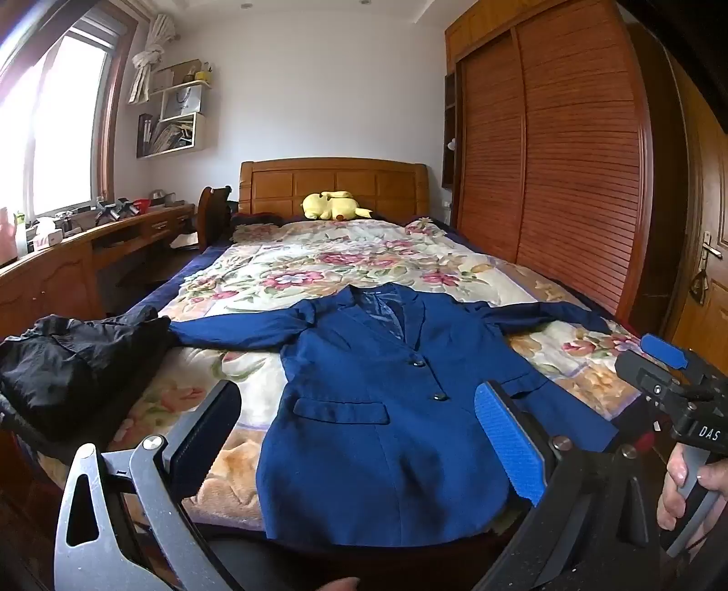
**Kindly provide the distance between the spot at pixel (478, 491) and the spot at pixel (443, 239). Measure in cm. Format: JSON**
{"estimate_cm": 149.5}

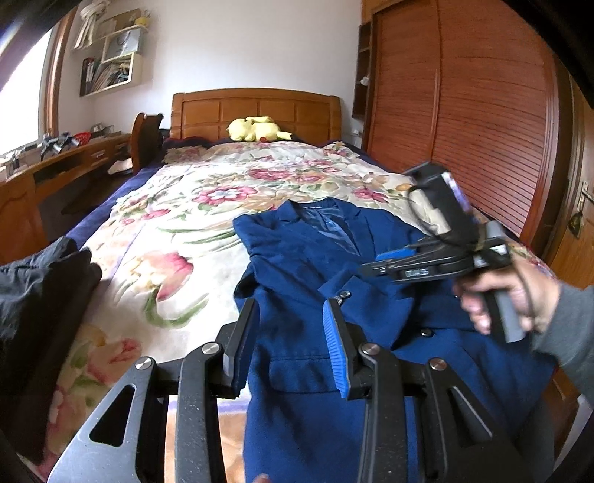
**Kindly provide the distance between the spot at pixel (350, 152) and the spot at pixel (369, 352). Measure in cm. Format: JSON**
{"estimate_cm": 165.6}

